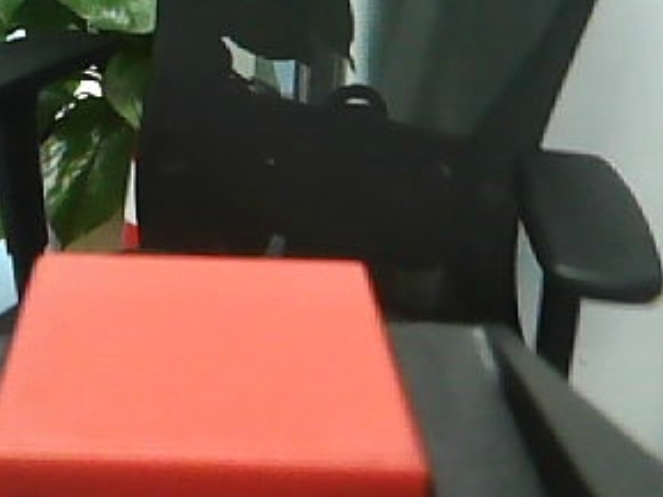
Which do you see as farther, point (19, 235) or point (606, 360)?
point (606, 360)

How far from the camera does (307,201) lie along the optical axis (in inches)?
48.62

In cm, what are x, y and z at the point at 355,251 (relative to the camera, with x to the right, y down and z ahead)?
(2.6, 0.3, 122.4)

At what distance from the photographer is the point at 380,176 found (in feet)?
3.907

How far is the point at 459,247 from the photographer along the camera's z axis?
1172mm

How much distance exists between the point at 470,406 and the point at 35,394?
33mm

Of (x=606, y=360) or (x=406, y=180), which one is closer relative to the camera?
(x=406, y=180)

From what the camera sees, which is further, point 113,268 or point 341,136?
point 341,136

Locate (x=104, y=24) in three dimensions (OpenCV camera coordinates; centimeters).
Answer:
(-26.8, -26.7, 131.8)

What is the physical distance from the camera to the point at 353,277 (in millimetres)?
99

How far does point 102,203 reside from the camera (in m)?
1.565

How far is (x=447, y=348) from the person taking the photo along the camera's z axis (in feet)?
0.318

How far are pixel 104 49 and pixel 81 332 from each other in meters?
1.111

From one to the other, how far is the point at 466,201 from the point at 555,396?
3.505 ft

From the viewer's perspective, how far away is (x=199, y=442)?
3.05 inches

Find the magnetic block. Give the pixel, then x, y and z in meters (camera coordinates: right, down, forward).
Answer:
[203,465], at (-0.008, 0.014, 0.076)

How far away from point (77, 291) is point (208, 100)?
3.783 ft

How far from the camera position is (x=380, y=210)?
1200mm
